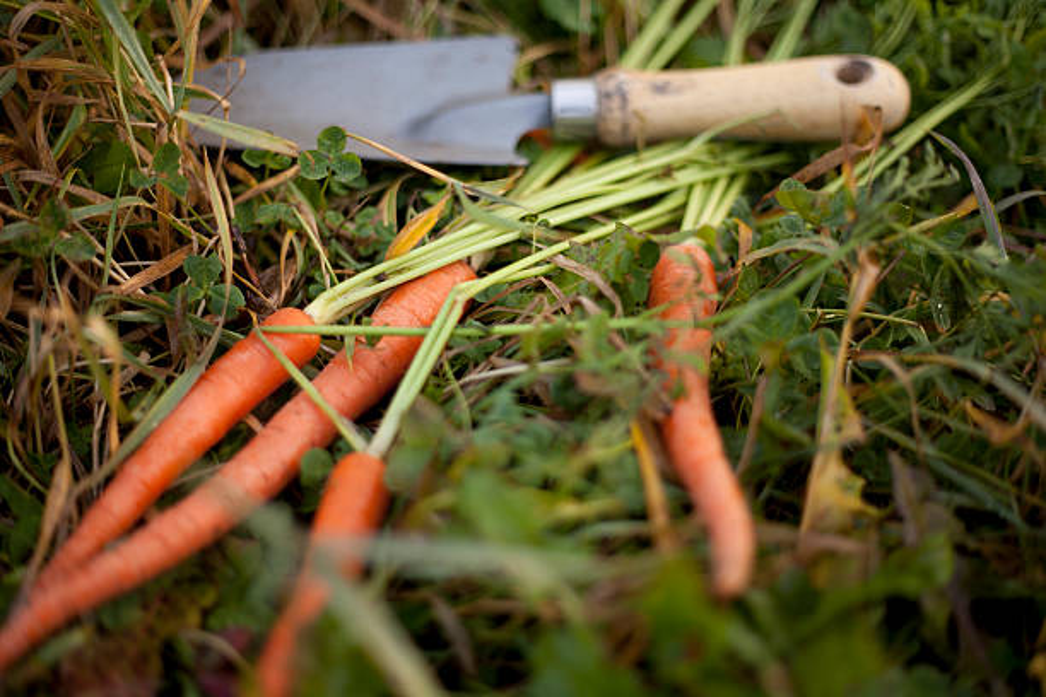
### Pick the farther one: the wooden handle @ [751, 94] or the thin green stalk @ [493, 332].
The wooden handle

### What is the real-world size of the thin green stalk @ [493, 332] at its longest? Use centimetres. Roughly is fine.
21 cm

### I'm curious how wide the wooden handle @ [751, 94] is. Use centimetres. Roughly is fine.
3 cm

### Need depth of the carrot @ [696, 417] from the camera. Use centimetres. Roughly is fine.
31 cm

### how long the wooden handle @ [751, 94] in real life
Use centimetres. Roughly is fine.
13 cm

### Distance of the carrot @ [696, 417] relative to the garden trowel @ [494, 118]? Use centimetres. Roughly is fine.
18 cm

